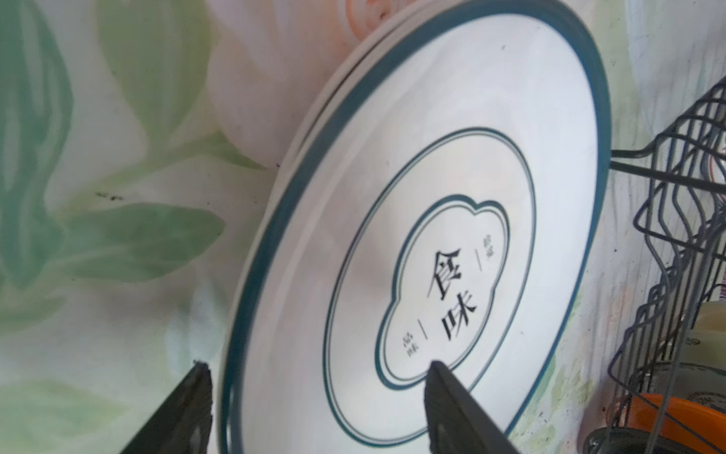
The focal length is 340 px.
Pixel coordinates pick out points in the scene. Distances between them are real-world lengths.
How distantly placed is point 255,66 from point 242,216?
0.140 ft

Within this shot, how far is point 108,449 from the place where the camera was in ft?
0.346

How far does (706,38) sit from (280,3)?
1.189ft

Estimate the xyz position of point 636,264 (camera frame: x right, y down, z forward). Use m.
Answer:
(0.254, 0.030, 0.365)

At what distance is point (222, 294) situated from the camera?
0.363 feet

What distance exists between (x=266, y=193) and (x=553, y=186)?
137 mm

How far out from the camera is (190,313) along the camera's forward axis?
106mm

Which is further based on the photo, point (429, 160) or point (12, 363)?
point (429, 160)

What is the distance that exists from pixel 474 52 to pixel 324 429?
13.3 centimetres

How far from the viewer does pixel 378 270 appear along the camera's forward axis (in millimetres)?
128

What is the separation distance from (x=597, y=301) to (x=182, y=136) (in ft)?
1.162

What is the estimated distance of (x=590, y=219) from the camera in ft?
0.658

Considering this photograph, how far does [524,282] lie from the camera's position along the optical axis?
0.190m

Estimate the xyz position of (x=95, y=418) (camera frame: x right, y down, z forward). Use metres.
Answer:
(-0.081, 0.054, 0.100)

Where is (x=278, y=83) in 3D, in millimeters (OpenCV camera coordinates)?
(-26, -41, 98)

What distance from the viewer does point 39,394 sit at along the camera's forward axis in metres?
0.088

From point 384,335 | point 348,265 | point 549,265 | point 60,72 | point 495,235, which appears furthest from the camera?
point 549,265

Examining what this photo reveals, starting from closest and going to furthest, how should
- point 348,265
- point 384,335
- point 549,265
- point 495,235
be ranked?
point 348,265
point 384,335
point 495,235
point 549,265

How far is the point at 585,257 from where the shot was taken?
21.2 centimetres

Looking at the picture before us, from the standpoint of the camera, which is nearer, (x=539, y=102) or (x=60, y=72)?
(x=60, y=72)

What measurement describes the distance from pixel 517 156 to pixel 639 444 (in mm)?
360

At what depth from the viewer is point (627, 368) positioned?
0.423 metres

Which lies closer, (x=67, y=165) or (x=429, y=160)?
(x=67, y=165)
